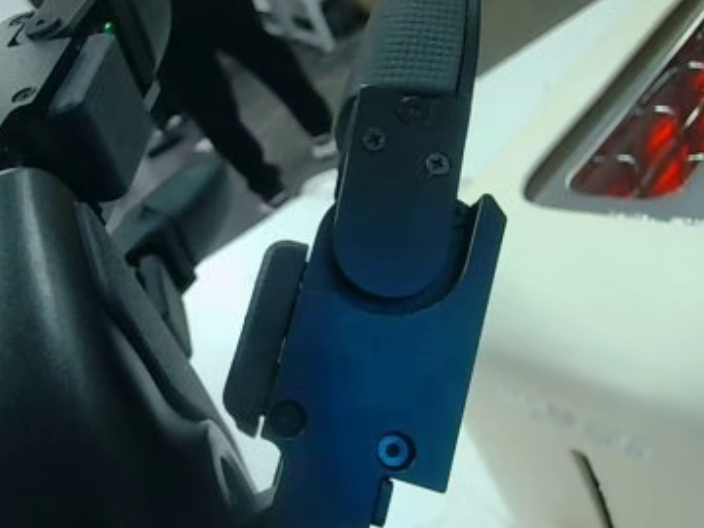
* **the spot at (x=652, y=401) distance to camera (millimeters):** 119
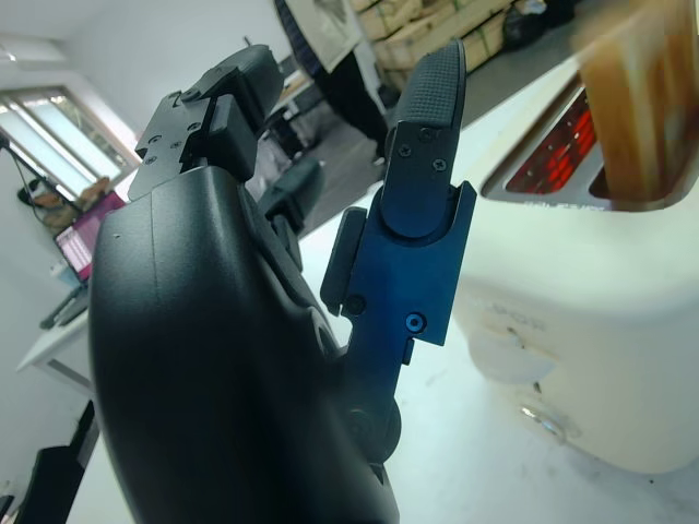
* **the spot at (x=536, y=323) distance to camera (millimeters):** 130
